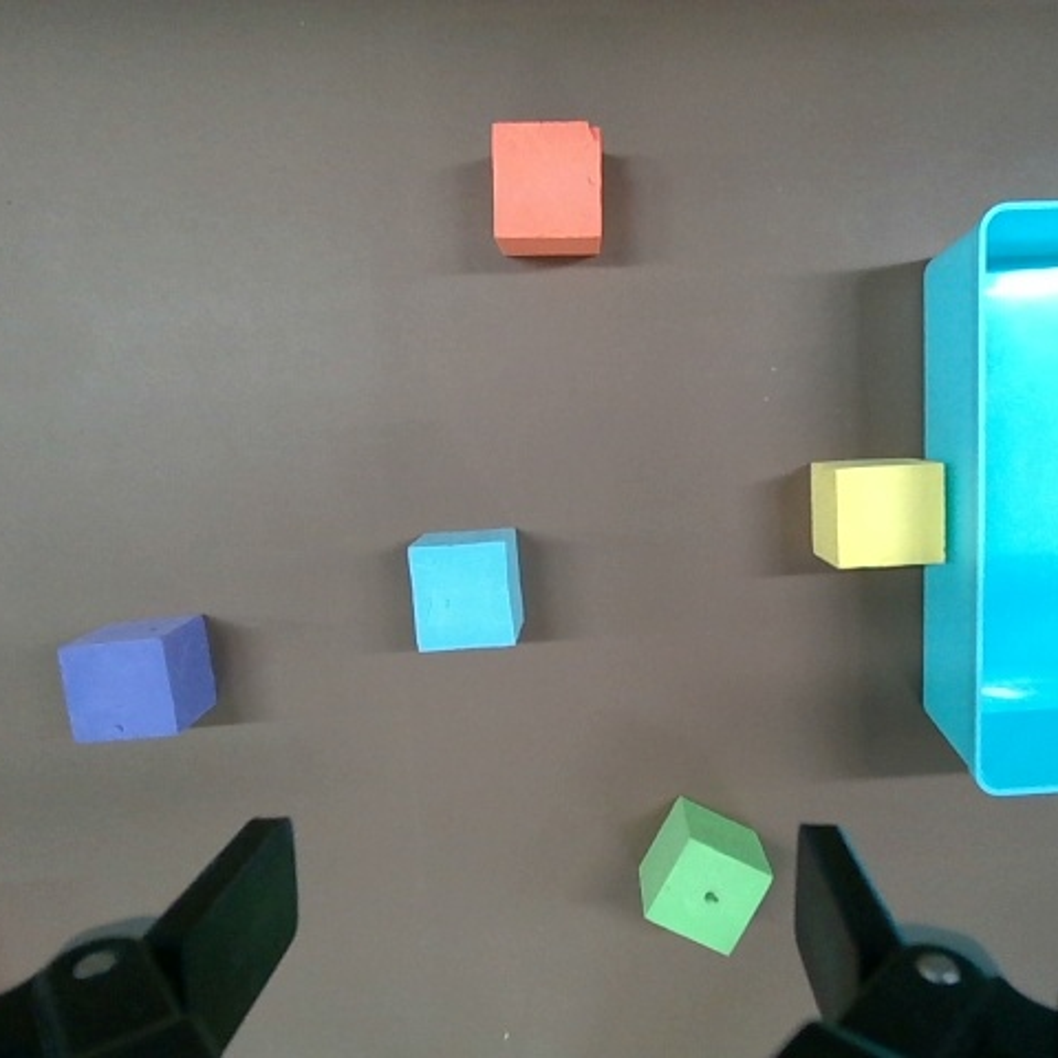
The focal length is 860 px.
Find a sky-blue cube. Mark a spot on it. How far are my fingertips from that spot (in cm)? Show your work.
Where the fingertips would meet: pixel (553, 843), depth ≈ 16.4 cm
Sky-blue cube: pixel (463, 574), depth ≈ 49.7 cm
Forward = object depth - fingertip depth = 49.7 - 16.4 = 33.3 cm
Right of the fingertips ≈ -7.4 cm
Down from the fingertips ≈ -3.5 cm
Distance = √(forward² + right² + down²) = √(33.3² + (-7.4)² + (-3.5)²) = 34.3 cm
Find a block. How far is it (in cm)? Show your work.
Location: (704, 871)
Opposite edges: (648, 849), (758, 904)
Size in pixels = √((758 - 648)² + (904 - 849)²) = 123 px
True size ≈ 8.0 cm
Distance = focal length · true size / size in pixels = 860 · 8.0 / 123 = 55.9 cm
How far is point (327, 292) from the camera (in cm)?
52.8
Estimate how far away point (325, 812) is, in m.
0.574
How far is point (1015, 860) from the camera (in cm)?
59.2
